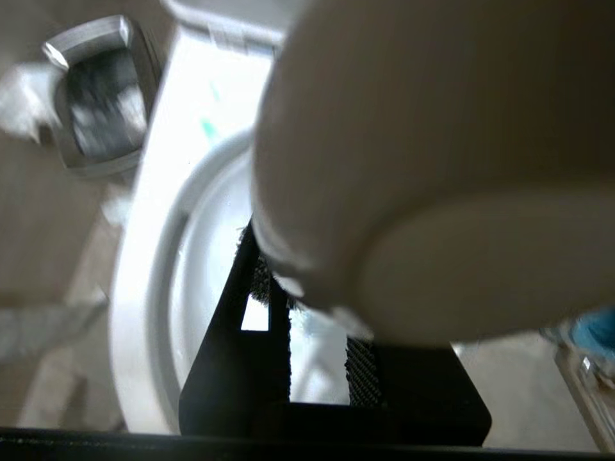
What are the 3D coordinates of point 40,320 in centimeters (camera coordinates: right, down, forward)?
(-46.3, 15.6, 67.6)

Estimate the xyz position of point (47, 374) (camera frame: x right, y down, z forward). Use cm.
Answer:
(-59.1, 32.8, 88.7)

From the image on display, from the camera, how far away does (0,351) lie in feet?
2.002

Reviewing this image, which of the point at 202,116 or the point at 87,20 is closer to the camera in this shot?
the point at 202,116

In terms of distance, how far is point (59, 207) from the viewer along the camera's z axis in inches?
30.73

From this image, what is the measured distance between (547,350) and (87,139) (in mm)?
877

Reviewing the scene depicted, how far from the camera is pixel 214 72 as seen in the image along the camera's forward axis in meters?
0.443

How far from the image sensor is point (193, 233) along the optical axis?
51.1 cm

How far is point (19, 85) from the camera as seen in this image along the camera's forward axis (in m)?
0.589

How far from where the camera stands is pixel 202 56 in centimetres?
44.5

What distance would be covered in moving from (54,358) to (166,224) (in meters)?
0.685

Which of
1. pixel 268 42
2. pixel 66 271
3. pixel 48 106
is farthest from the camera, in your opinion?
pixel 66 271

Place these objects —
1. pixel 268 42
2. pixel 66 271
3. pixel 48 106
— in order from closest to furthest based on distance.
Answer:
pixel 268 42 < pixel 48 106 < pixel 66 271

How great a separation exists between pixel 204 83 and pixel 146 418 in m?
0.365

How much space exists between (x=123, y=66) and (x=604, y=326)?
2.778ft

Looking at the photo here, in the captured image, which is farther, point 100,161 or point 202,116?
point 100,161

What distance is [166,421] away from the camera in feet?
1.390

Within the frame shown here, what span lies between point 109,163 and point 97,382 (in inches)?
21.50

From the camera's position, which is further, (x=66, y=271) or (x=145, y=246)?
(x=66, y=271)

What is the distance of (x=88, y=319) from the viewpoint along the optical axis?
2.709ft

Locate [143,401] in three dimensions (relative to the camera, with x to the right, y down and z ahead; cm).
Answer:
(-17.4, 18.2, 42.4)

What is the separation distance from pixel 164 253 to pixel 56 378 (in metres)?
0.667

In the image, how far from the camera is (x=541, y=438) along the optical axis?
777 millimetres
